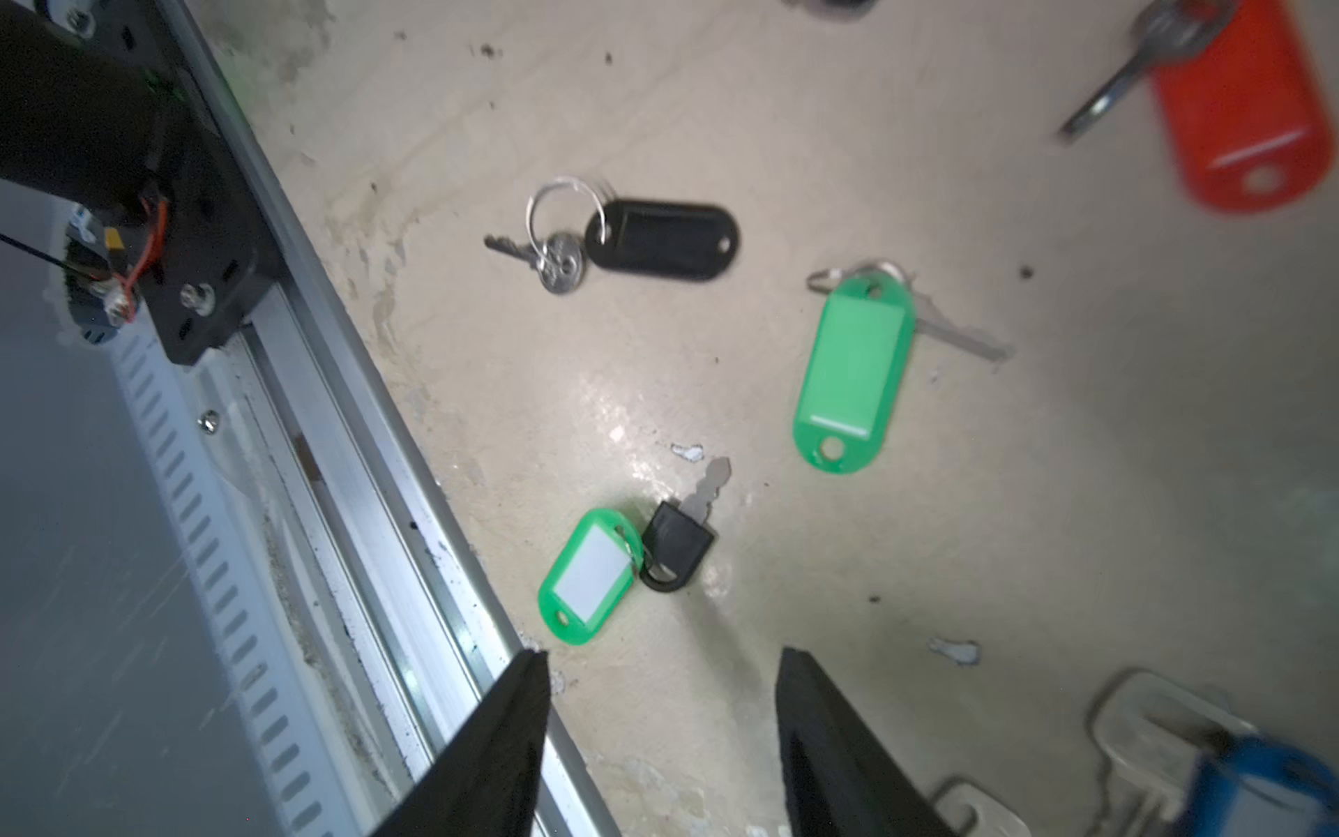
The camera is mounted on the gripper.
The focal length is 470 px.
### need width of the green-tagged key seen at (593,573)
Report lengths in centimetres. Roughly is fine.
approximately 2 centimetres

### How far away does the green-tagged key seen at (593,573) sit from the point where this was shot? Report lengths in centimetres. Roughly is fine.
approximately 14 centimetres

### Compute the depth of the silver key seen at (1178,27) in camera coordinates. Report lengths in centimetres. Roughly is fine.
approximately 10 centimetres

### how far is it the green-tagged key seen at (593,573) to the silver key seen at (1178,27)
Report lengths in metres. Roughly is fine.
approximately 0.18 metres

